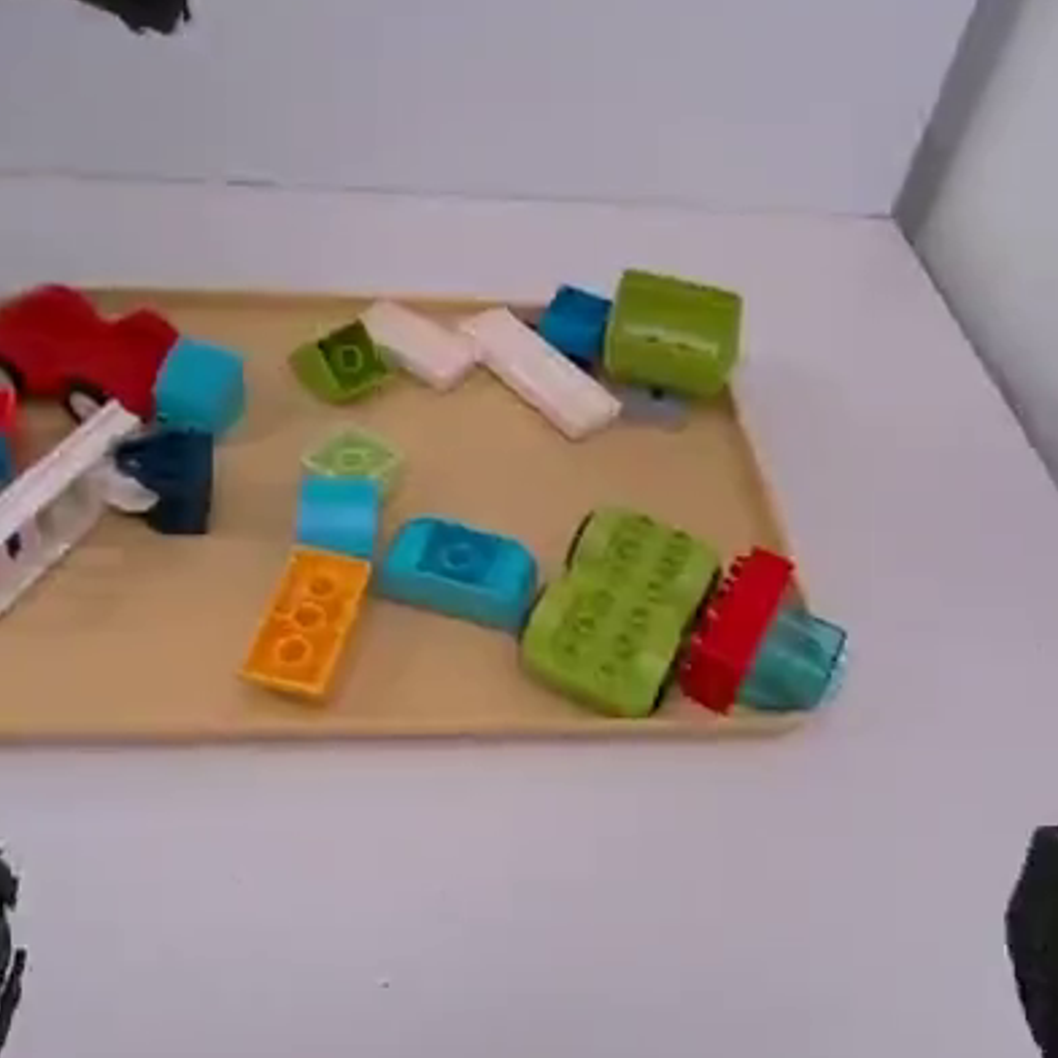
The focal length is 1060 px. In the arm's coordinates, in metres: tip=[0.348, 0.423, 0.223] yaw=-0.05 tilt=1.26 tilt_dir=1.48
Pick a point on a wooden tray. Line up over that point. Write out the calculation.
Wooden tray: at (120, 651)
Going straight down, the gripper lands: below the picture
Gap right in the picture ≈ -0.123 m
Gap up in the picture ≈ 0.212 m
Picture right, in the arm's axes = (cos(yaw), sin(yaw)) = (cos(-0.05), sin(-0.05)) = (0.999, -0.050)
Picture up, in the arm's axes = (-sin(yaw), cos(yaw)) = (0.050, 0.999)
Move = gap right · picture right + gap up · picture up = -0.123 · (0.999, -0.050) + 0.212 · (0.050, 0.999) = (-0.112, 0.218) m
New position = tip + move = (0.348, 0.423) + (-0.112, 0.218) = (0.236, 0.641) m
Length of the move = √((-0.112)² + 0.218²) = 0.245 m
Already lined up (within 0.02 m)? 0.245 ≥ 0.02, so no
